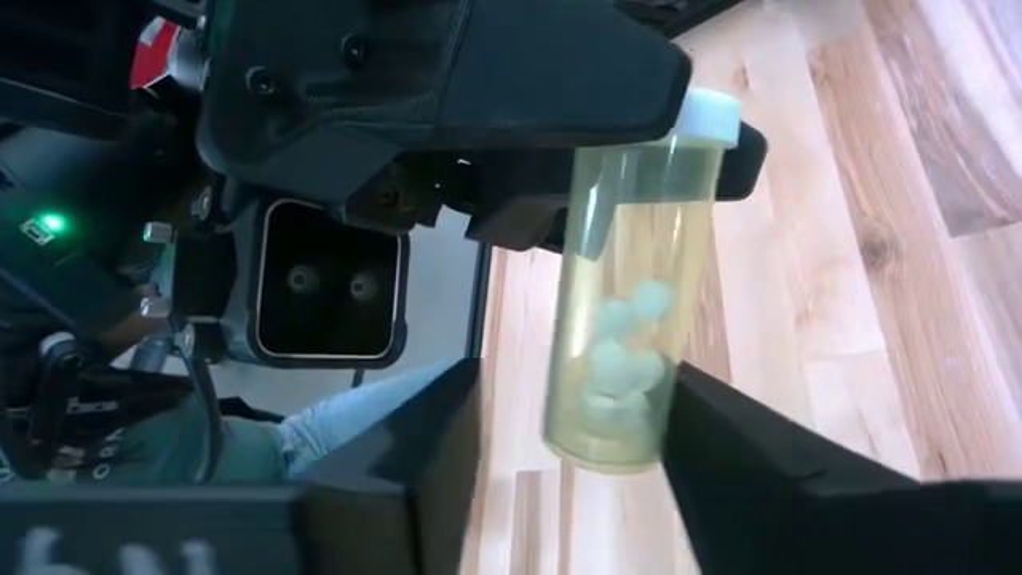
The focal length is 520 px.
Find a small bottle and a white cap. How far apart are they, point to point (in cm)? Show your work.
Small bottle: pixel (644, 184), depth: about 8.5 cm
White cap: pixel (711, 109), depth: about 8.6 cm
Offset in the image plane: about 1.7 cm
Depth offset = 8.6 - 8.5 = 0.1 cm
Distance = sqrt(offset in the image plane^2 + depth offset^2) = sqrt(1.7^2 + 0.1^2) = 1.7 cm
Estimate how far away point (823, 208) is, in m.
0.348
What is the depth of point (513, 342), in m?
0.483
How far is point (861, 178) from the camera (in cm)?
34.0
